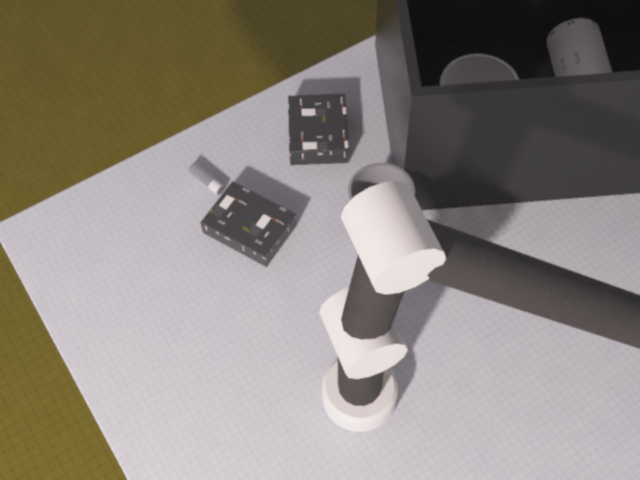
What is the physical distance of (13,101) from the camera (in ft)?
7.188

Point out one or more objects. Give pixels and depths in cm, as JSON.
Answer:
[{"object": "battery", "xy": [206, 178], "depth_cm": 115.8}]

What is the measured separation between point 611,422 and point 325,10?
152.5 centimetres

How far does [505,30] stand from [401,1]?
28.3 cm

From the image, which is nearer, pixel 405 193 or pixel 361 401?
pixel 405 193

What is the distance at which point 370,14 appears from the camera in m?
2.304

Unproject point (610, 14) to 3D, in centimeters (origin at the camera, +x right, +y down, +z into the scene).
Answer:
(37.5, -29.1, 124.4)

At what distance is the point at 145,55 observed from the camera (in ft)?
7.389

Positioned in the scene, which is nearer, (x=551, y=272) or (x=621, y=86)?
(x=551, y=272)

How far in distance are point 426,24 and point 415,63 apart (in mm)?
276

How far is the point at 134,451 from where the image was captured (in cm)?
100.6

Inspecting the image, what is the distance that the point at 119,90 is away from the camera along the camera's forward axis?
2202 mm

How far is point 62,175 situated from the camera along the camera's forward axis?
2.088 m

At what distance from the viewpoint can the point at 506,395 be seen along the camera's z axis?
1030 millimetres

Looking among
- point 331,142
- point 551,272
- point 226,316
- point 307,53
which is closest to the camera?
point 551,272

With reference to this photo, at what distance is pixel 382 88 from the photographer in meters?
1.224

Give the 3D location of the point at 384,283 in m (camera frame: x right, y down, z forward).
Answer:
(0.049, 0.033, 0.735)

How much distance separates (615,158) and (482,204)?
160 mm
